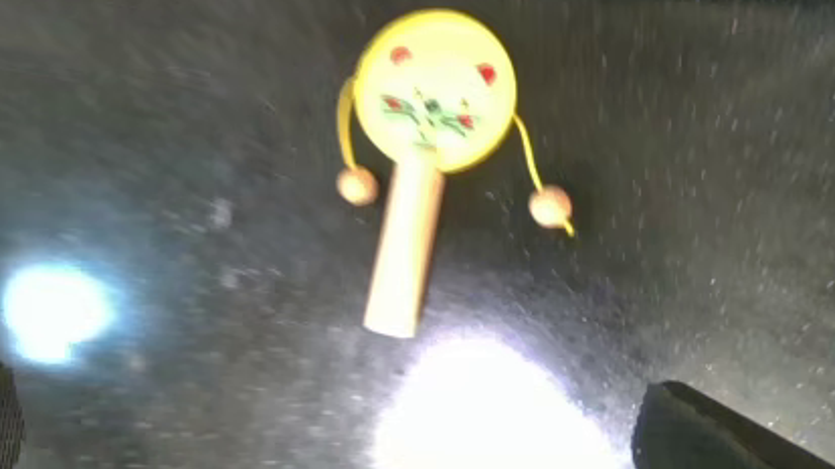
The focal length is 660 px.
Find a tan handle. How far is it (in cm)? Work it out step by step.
Location: (401, 275)
Opposite edges: (388, 335), (425, 150)
Apparent size = sqrt((425 - 388)^2 + (335 - 150)^2) = 189 px
True size ≈ 5.5 cm
Depth = focal length * true size / apparent size = 660 * 5.5 / 189 = 19.2 cm
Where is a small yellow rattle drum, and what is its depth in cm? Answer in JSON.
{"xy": [427, 91], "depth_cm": 19.4}
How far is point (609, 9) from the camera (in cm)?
19.4
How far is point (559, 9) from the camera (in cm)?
19.9
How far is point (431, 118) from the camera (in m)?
0.194
